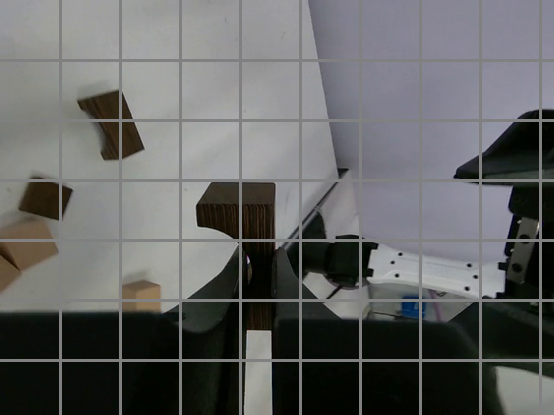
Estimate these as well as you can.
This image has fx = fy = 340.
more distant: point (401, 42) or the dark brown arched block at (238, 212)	point (401, 42)
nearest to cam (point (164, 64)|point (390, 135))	point (164, 64)
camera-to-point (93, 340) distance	3.3 centimetres
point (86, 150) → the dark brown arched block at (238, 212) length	26.0 centimetres
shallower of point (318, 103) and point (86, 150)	point (86, 150)
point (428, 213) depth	80.9 centimetres
